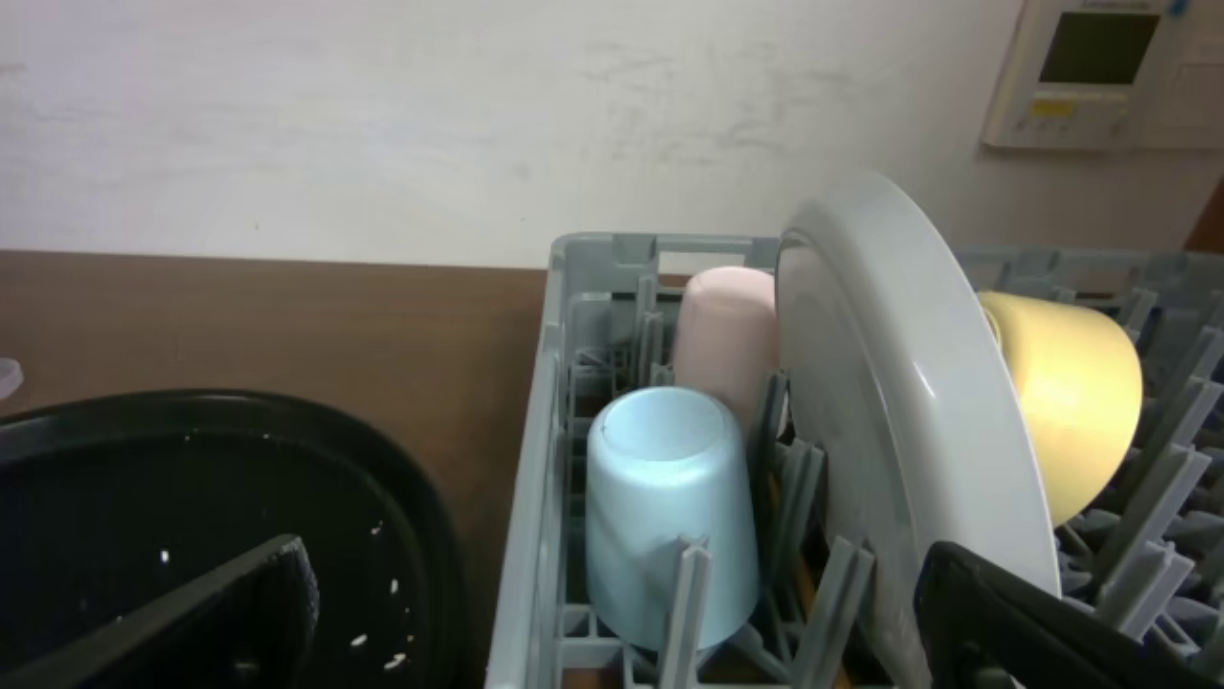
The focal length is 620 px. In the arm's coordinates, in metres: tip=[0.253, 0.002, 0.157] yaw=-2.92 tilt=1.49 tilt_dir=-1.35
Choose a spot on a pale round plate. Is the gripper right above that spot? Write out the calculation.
Pale round plate: at (903, 395)
Where the gripper would land: below the image
Gap right in the image: about 0.068 m
Gap up in the image: about 0.053 m
Image right, in the arm's axes = (cos(yaw), sin(yaw)) = (cos(-2.92), sin(-2.92)) = (-0.976, -0.220)
Image up, in the arm's axes = (-sin(yaw), cos(yaw)) = (0.220, -0.976)
Move = gap right * image right + gap up * image up = 0.068 * (-0.976, -0.220) + 0.053 * (0.220, -0.976) = (-0.055, -0.067) m
Goal = tip + move = (0.253, 0.002) + (-0.055, -0.067) = (0.198, -0.065) m
Distance to move = sqrt((-0.055)^2 + (-0.067)^2) = 0.087 m
Lined up (within 0.02 m)? 0.087 >= 0.02, so no
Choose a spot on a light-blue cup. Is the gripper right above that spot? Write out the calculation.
Light-blue cup: at (664, 446)
Where the gripper would land: below the image
Gap right in the image: about 0.022 m
Gap up in the image: about 0.106 m
Image right, in the arm's axes = (cos(yaw), sin(yaw)) = (cos(-2.92), sin(-2.92)) = (-0.976, -0.220)
Image up, in the arm's axes = (-sin(yaw), cos(yaw)) = (0.220, -0.976)
Move = gap right * image right + gap up * image up = 0.022 * (-0.976, -0.220) + 0.106 * (0.220, -0.976) = (0.002, -0.108) m
Goal = tip + move = (0.253, 0.002) + (0.002, -0.108) = (0.255, -0.106) m
Distance to move = sqrt(0.002^2 + (-0.108)^2) = 0.108 m
Lined up (within 0.02 m)? 0.108 >= 0.02, so no
